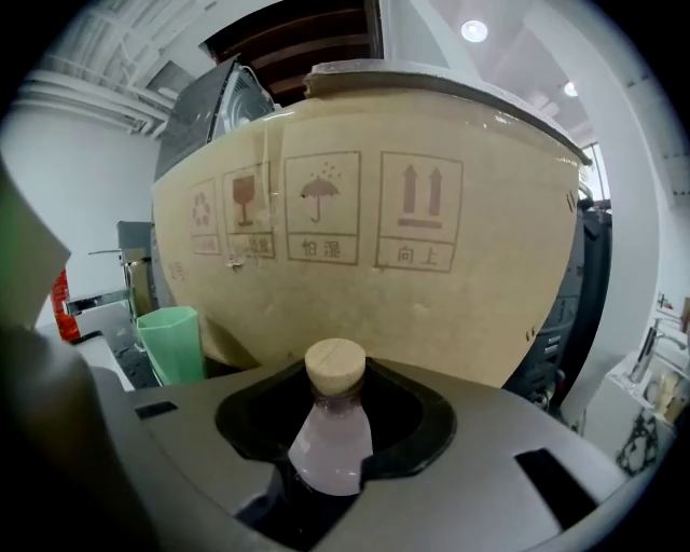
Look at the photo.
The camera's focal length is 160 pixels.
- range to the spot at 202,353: 0.139 m
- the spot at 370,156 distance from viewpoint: 0.081 m
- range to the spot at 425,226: 0.088 m
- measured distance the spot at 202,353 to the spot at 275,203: 0.182 m
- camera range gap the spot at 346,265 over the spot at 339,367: 0.021 m
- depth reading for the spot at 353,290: 0.111 m
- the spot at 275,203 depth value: 0.100 m
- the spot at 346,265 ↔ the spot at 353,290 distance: 0.018 m
